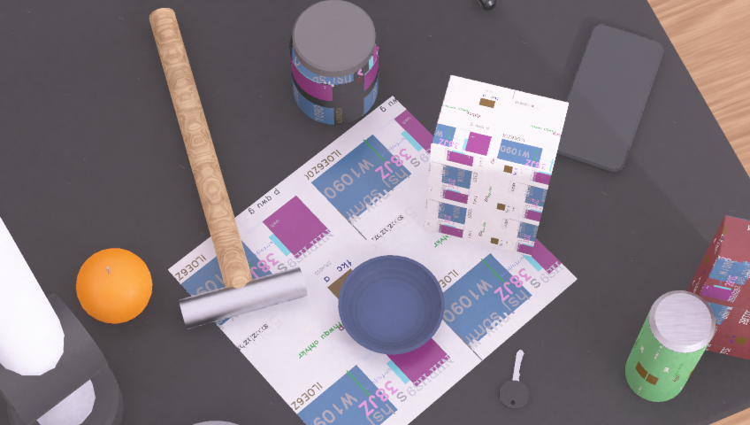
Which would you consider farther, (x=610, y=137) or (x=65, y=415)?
(x=610, y=137)

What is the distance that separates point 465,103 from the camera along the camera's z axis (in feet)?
4.21

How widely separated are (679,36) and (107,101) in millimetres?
1064

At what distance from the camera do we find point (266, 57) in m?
1.50

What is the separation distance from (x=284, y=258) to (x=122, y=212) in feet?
0.51

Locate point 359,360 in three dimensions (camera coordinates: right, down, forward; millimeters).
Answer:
(-14, 130, 1368)

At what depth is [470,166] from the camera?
1283 mm

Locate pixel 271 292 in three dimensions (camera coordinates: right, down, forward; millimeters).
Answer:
(-91, 70, 1368)

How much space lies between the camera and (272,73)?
4.888 ft

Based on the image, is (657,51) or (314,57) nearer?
(314,57)

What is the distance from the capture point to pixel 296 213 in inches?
56.19

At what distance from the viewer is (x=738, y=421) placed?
202.5 cm

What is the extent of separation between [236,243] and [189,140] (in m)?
0.11

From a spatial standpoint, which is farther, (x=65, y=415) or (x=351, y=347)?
(x=351, y=347)

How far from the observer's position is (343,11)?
1400 millimetres

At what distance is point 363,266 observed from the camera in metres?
1.38

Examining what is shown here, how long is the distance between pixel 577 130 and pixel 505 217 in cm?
15.3
